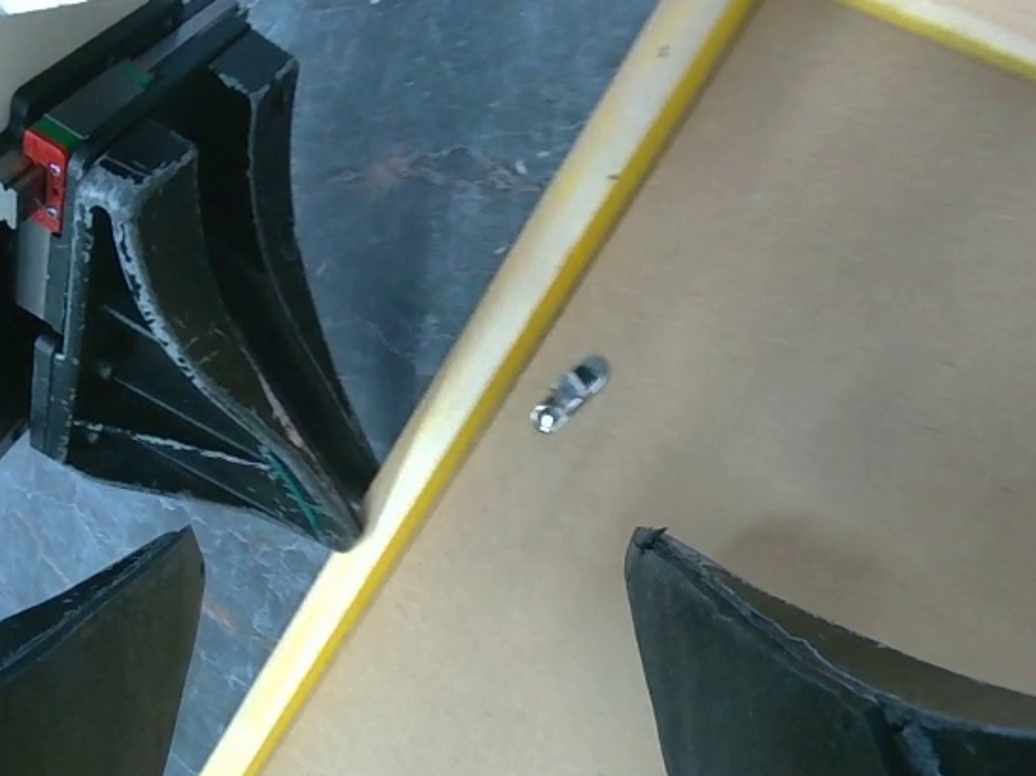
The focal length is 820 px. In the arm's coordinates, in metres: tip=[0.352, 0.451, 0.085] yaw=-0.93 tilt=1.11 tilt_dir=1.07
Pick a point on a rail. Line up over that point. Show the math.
Rail: pixel (512, 304)
Where the gripper would land: (571, 539)
Offset right in the image: about -0.010 m
Offset up in the image: about 0.056 m
Image right, in the arm's axes = (cos(yaw), sin(yaw)) = (cos(-0.93), sin(-0.93)) = (0.598, -0.802)
Image up, in the arm's axes = (-sin(yaw), cos(yaw)) = (0.802, 0.598)
Move = offset right * image right + offset up * image up = -0.010 * (0.598, -0.802) + 0.056 * (0.802, 0.598) = (0.039, 0.042) m
Goal = tip + move = (0.352, 0.451) + (0.039, 0.042) = (0.391, 0.493) m
Distance to move = sqrt(0.039^2 + 0.042^2) = 0.057 m
Lined up to begin with (within 0.02 m)? 0.057 >= 0.02, so no
